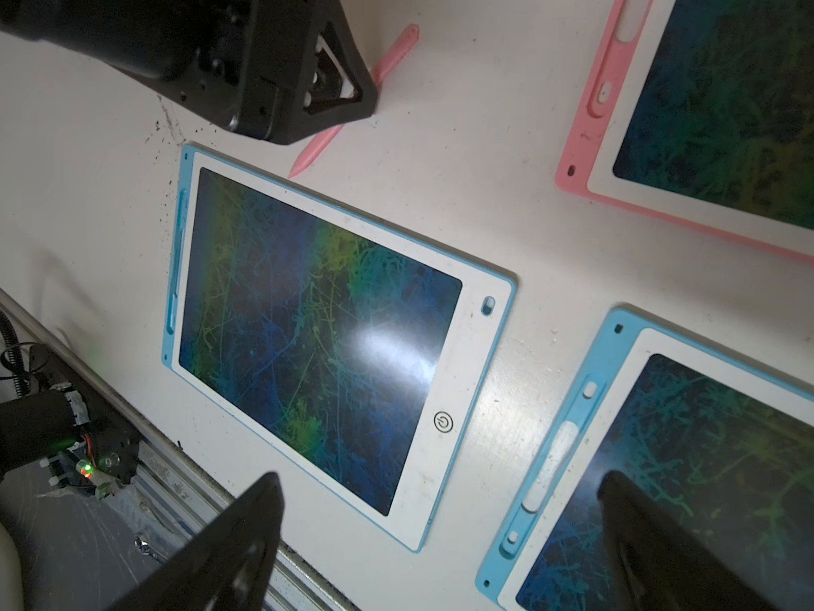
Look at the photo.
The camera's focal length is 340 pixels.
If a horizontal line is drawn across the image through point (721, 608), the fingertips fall above it.
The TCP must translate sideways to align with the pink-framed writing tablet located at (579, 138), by 7.0cm to the right.
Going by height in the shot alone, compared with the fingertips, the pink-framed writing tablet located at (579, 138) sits higher.
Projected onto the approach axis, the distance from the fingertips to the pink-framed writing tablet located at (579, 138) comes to 12.1cm.
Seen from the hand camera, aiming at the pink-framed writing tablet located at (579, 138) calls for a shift up.
